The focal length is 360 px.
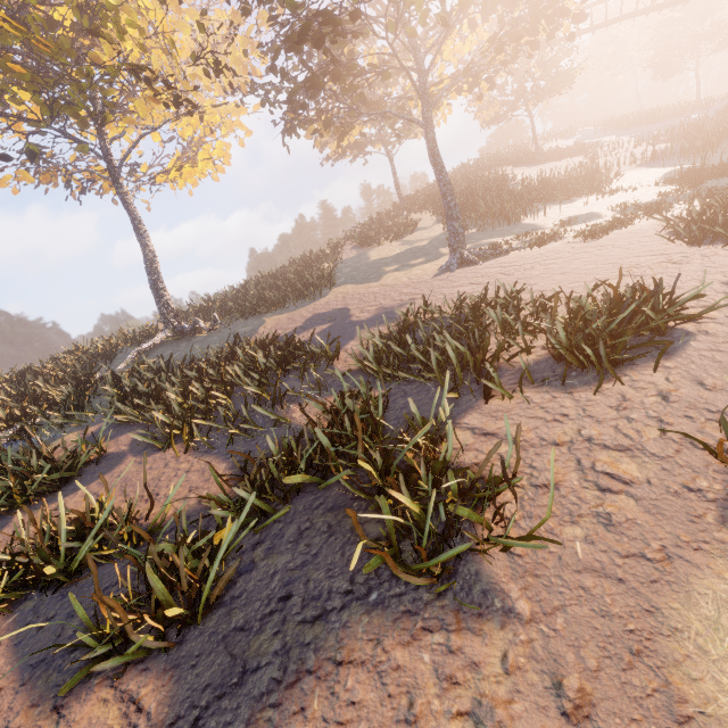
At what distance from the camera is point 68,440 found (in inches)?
406

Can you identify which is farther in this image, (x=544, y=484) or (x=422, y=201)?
(x=422, y=201)

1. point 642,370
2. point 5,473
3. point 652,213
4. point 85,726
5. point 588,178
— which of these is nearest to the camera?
point 85,726

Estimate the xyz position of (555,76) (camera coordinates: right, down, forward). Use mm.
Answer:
(15748, -23598, 29906)

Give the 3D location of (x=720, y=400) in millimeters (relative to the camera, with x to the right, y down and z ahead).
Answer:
(5029, 521, 5133)

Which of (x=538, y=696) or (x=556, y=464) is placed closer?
(x=538, y=696)

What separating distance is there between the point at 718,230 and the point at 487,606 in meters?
13.0

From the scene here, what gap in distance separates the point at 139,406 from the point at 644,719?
11.9 meters

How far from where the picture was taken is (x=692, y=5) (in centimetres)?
3762

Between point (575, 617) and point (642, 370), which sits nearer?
point (575, 617)

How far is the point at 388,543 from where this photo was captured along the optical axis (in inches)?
161

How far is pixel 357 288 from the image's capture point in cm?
1869

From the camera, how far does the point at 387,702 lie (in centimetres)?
291

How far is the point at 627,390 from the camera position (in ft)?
18.6

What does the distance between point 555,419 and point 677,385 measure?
1.98 m

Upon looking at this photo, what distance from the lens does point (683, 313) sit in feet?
24.1

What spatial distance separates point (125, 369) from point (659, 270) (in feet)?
64.6

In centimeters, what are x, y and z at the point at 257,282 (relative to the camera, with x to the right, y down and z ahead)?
(-770, -589, 2634)

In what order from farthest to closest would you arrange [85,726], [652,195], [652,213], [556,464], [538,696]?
1. [652,195]
2. [652,213]
3. [556,464]
4. [85,726]
5. [538,696]

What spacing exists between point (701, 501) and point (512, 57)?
68.8 ft

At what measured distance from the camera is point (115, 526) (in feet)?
20.0

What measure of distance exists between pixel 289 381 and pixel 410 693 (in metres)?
7.85

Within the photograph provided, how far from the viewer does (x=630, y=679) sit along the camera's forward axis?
275 cm
